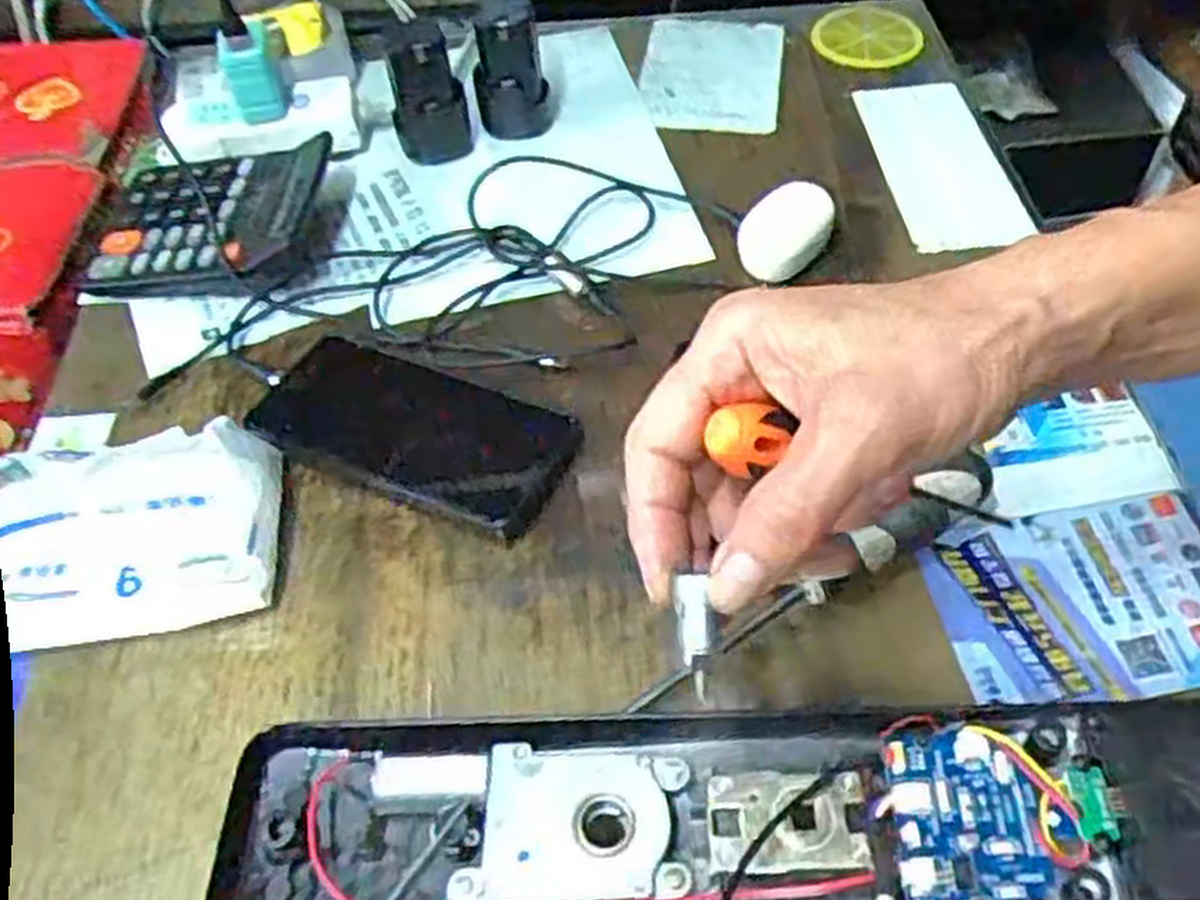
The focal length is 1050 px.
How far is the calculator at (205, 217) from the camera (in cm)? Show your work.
Opposite edges: (80, 290), (330, 137)
Real span across the view ≈ 18.1 cm
Apparent span = √((330 − 80)² + (290 − 137)²) = 293 px
Depth = focal length × real span ÷ apparent span = 1050 × 18.1 ÷ 293 = 64.9 cm
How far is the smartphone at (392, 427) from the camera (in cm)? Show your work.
Opposite edges: (276, 382), (559, 487)
Real span across the view ≈ 15.6 cm
Apparent span = √((559 − 276)² + (487 − 382)²) = 302 px
Depth = focal length × real span ÷ apparent span = 1050 × 15.6 ÷ 302 = 54.2 cm
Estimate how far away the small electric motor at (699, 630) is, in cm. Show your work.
Opposite edges: (689, 572), (704, 705)
Real span across the view ≈ 3.7 cm
Apparent span = √((704 − 689)² + (705 − 572)²) = 134 px
Depth = focal length × real span ÷ apparent span = 1050 × 3.7 ÷ 134 = 29.0 cm
